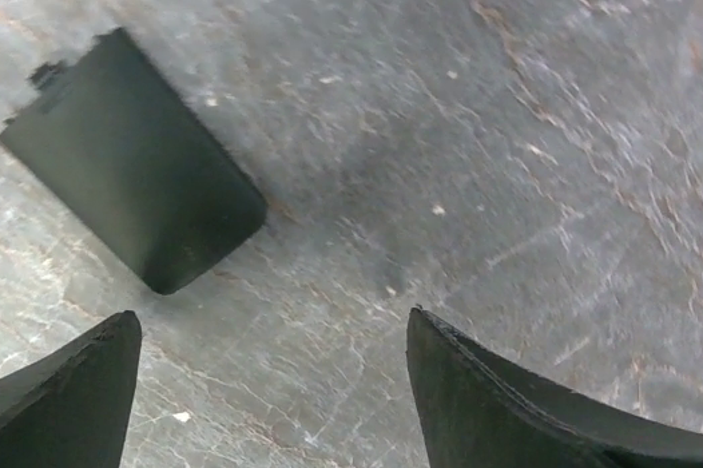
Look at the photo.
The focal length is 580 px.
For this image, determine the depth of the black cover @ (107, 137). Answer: roughly 13.4cm
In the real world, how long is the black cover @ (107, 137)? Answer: roughly 6.1cm
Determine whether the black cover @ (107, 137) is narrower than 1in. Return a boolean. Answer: false
